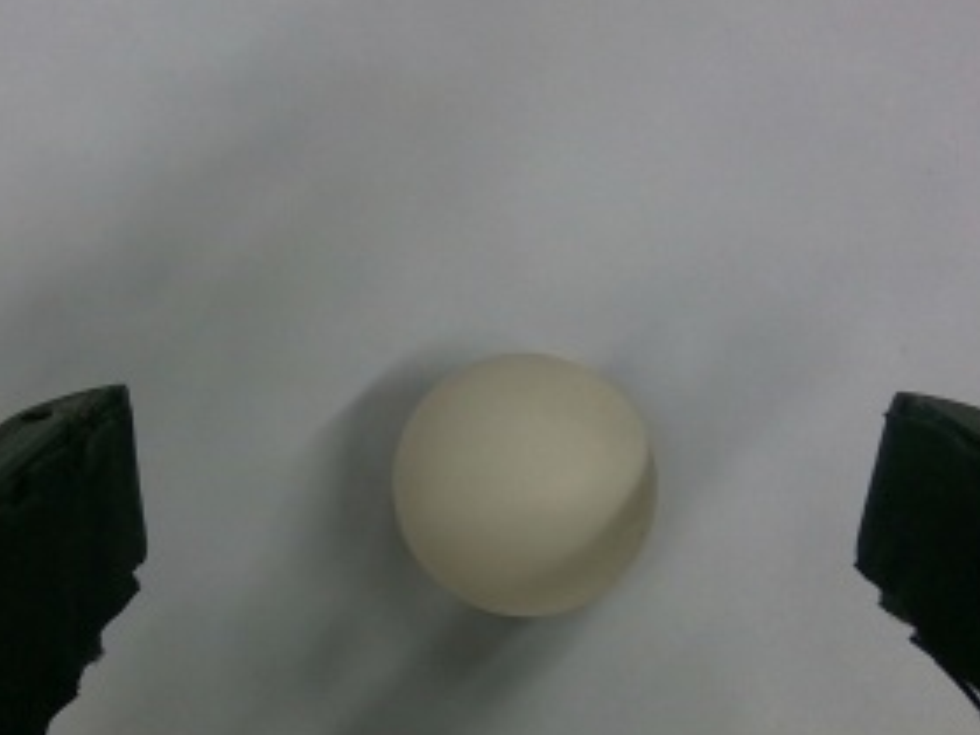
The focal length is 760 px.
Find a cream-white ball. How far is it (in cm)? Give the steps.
Pixel: (526, 470)
Edge pixels: (393, 484), (652, 484)
Size in the image = 652 - 393 = 259 px
True size ≈ 3.8 cm
Distance = focal length × true size / size in the image = 760 × 3.8 / 259 = 11.2 cm
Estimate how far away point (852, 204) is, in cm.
14.7
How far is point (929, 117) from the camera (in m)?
0.150
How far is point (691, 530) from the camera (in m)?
0.138
